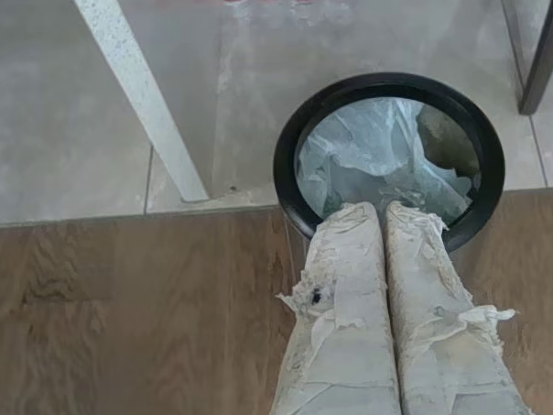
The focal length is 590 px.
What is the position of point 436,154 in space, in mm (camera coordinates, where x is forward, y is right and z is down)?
(619, 168, -56)

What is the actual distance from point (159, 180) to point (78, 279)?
0.639 ft

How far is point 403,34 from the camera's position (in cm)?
104.8

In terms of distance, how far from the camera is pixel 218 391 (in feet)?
2.520

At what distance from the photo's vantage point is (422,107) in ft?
1.993

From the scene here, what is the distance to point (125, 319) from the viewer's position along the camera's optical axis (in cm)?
83.9

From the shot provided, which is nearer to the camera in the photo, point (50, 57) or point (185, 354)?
point (185, 354)

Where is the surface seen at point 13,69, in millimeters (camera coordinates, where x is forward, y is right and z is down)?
(1126, -469, -245)

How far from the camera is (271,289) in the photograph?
0.834 m

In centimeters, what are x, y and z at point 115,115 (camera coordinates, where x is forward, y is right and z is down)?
(103.6, -26.8, -15.2)

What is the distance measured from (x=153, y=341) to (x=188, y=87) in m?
0.353

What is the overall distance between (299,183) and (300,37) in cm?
59.0

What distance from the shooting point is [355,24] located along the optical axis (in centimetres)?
107.8

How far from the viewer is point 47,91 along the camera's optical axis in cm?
108.7

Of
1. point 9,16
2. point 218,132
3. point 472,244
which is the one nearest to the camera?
point 472,244

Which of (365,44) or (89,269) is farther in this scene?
(365,44)

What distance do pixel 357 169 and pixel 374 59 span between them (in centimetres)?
47.5

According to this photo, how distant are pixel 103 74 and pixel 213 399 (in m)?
0.624

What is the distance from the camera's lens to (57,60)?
1.123 metres

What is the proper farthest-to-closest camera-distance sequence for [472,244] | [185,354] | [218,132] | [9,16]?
[9,16], [218,132], [185,354], [472,244]

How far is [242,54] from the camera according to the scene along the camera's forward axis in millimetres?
1072

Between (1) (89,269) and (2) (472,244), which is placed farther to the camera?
(1) (89,269)

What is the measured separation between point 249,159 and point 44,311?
375mm
